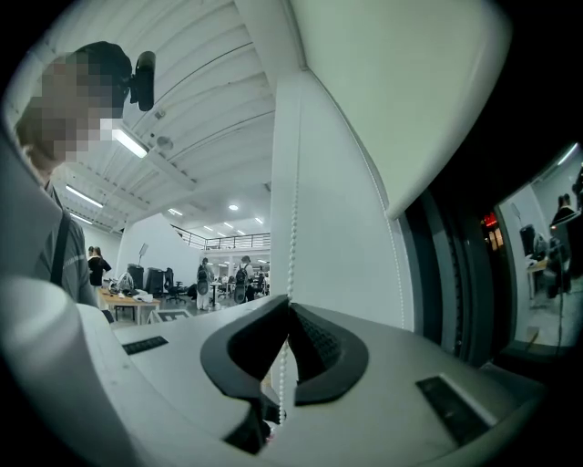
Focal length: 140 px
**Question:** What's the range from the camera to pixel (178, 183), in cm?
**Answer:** 173.3

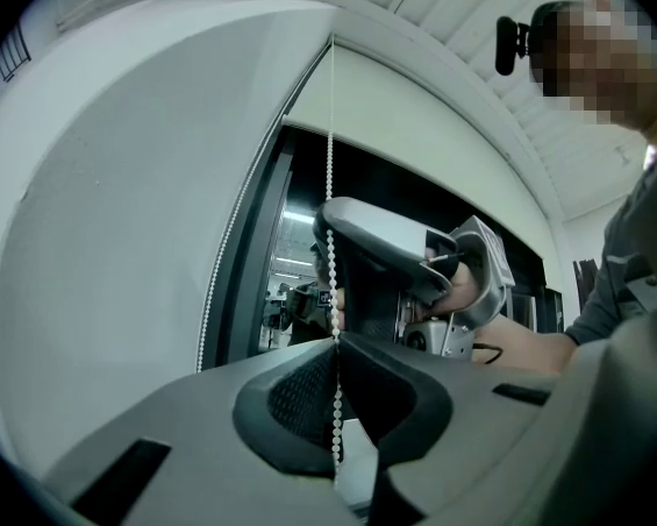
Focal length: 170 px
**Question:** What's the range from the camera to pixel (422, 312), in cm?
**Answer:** 13.1

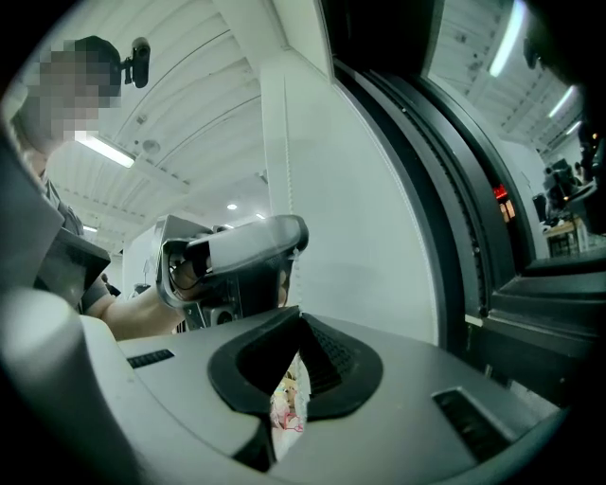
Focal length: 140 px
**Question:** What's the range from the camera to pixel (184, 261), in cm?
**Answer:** 11.3

